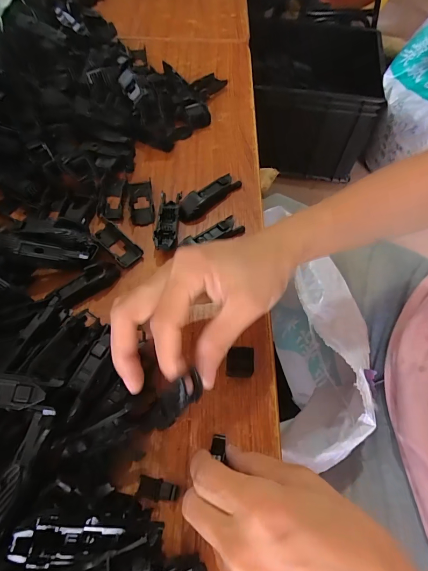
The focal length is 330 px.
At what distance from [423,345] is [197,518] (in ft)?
0.90

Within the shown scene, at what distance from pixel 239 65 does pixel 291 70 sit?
90.3 cm

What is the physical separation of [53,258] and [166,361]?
15.3cm

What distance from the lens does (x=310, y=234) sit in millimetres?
229

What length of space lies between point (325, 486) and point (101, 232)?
0.26 metres

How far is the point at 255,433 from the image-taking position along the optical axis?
0.757 feet

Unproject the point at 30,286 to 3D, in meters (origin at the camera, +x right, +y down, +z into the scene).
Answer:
(-0.157, 0.001, 0.282)

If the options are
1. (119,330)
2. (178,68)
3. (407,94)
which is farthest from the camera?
(407,94)

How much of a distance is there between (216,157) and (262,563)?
0.34 m

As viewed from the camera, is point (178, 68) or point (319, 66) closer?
point (178, 68)

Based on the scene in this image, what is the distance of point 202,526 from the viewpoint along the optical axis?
0.538 ft

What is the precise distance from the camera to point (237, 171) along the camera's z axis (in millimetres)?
352

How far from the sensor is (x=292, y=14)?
1.16 meters

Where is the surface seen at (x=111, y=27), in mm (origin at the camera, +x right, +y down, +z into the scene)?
(-141, -354, 451)

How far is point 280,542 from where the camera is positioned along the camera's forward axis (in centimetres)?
14.0

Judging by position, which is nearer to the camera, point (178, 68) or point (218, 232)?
point (218, 232)

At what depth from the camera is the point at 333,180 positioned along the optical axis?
1149 millimetres

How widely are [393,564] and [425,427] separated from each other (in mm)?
188

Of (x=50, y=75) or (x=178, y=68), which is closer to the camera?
(x=50, y=75)

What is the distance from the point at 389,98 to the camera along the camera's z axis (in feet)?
2.94

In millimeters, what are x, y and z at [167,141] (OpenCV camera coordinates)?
(-50, -156, 356)

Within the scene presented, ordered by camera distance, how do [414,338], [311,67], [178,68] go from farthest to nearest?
[311,67] → [178,68] → [414,338]

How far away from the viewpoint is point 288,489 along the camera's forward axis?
161mm
